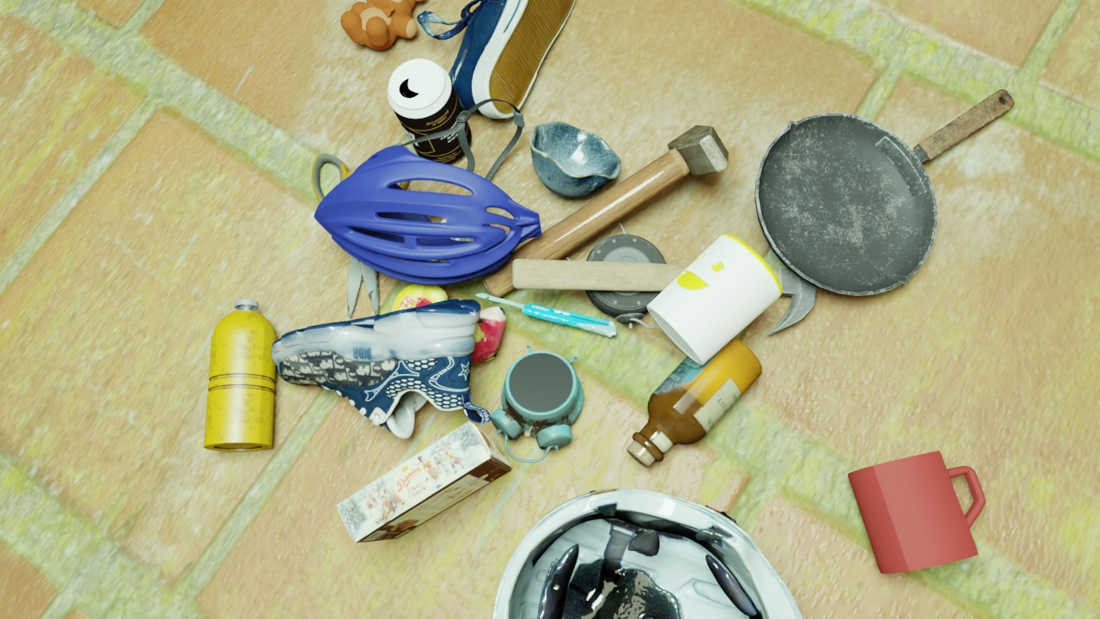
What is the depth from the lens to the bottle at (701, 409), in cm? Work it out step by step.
Opposite edges: (744, 344), (636, 460)
Real size across the view: about 16.2 cm
Size in the image = sqrt((744 - 636)^2 + (460 - 344)^2) = 158 px
Focal length: about 790 px
Distance from the camera = focal length * real size / size in the image = 790 * 16.2 / 158 = 81.0 cm
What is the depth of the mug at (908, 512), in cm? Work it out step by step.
Opposite edges: (865, 525), (984, 496)
Real size across the view: about 11.7 cm
Size in the image = sqrt((984 - 865)^2 + (525 - 496)^2) = 122 px
Distance from the camera = focal length * real size / size in the image = 790 * 11.7 / 122 = 75.8 cm
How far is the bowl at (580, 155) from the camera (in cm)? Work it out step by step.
Opposite edges: (532, 161), (620, 161)
Real size across the view: about 10.1 cm
Size in the image = 620 - 532 = 88 px
Distance from the camera = focal length * real size / size in the image = 790 * 10.1 / 88 = 90.7 cm
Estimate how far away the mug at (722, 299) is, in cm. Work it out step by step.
Opposite edges: (669, 339), (760, 255)
Real size across the view: about 12.1 cm
Size in the image = sqrt((760 - 669)^2 + (339 - 255)^2) = 124 px
Distance from the camera = focal length * real size / size in the image = 790 * 12.1 / 124 = 77.1 cm
